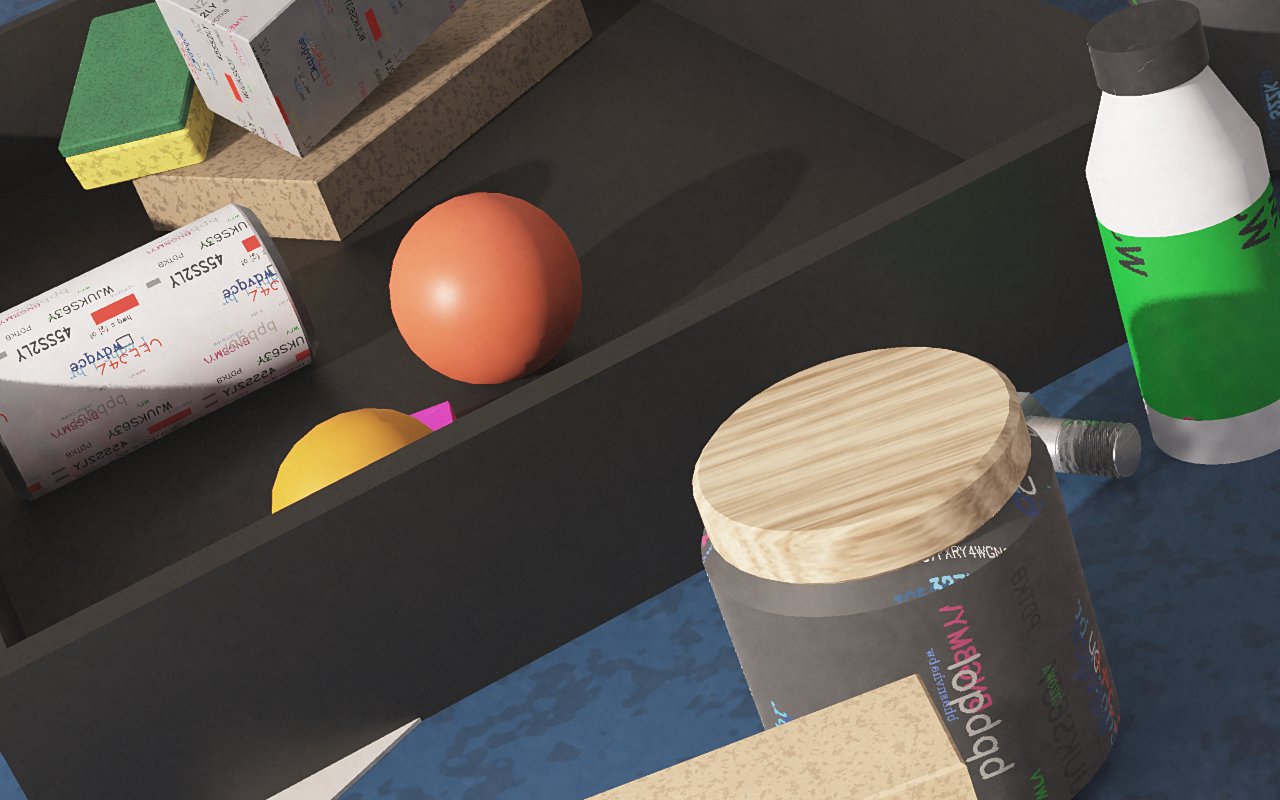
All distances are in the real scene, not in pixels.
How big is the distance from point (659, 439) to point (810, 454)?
0.139 metres

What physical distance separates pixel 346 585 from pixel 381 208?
1.235ft

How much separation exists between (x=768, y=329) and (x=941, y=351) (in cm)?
12.1

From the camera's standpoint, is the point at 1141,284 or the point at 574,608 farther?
the point at 574,608

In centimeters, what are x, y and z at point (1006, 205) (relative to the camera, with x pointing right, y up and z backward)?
(10.8, 5.8, -72.8)

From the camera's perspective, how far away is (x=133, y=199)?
1.139 metres

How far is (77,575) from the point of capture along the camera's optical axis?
0.844 m

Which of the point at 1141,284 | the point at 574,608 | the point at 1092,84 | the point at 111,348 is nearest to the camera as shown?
the point at 1141,284

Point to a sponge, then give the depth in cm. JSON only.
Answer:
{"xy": [133, 103], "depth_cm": 106.5}

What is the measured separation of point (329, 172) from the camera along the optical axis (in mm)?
1011

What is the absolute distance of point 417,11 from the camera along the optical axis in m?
1.049

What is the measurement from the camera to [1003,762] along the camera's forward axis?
57.1 cm

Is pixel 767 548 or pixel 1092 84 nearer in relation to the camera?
pixel 767 548

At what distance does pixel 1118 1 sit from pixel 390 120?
30.4cm

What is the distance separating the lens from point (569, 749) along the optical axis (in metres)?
0.675

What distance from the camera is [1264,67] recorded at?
796 millimetres

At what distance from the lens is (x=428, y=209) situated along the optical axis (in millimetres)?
1019

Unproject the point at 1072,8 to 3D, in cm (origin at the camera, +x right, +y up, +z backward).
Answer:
(17.5, 15.8, -99.4)

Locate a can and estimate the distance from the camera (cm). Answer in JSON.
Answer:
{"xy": [145, 348], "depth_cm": 87.6}
